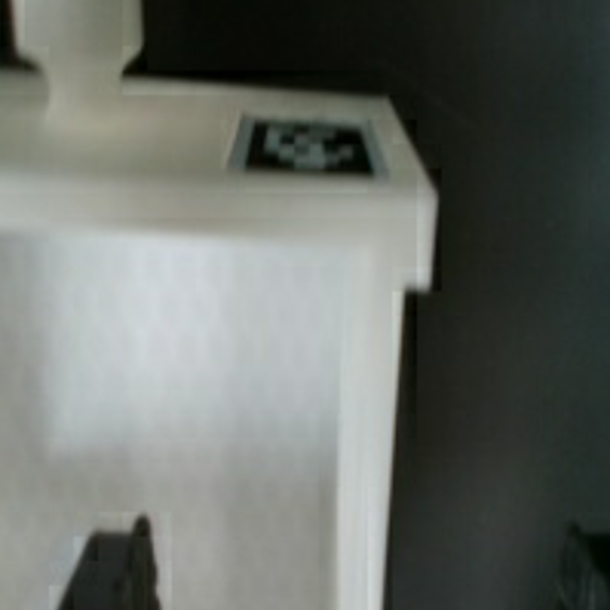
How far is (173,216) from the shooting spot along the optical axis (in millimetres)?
65

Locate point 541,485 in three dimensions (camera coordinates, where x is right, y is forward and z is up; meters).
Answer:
(0.064, 0.130, -0.028)

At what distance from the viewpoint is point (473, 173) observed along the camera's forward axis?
11.2 cm

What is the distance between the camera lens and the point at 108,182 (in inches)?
2.52

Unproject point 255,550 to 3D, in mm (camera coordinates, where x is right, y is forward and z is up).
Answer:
(-13, 130, -37)

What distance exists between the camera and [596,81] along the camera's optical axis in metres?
0.11

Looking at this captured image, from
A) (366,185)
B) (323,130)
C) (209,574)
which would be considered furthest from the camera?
(209,574)

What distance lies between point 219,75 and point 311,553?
73 mm

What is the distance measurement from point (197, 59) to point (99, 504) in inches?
2.64

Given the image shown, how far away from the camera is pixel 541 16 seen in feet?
0.34

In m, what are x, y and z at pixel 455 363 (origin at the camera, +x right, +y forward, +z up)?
(0.038, 0.122, -0.008)

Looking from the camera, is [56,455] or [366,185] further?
[56,455]

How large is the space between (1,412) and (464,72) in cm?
11.7

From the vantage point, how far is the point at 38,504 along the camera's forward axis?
0.407ft

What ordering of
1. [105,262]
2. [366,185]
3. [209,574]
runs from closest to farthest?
[366,185] < [105,262] < [209,574]

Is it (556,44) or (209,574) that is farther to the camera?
(209,574)

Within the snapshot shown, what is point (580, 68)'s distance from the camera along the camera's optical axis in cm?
10.7

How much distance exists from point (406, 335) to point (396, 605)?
0.158 feet

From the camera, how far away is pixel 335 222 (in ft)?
0.22

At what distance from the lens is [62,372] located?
0.12 metres

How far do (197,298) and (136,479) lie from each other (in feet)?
0.10

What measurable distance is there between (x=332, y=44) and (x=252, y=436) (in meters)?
0.06

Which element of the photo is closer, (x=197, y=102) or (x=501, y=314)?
(x=197, y=102)
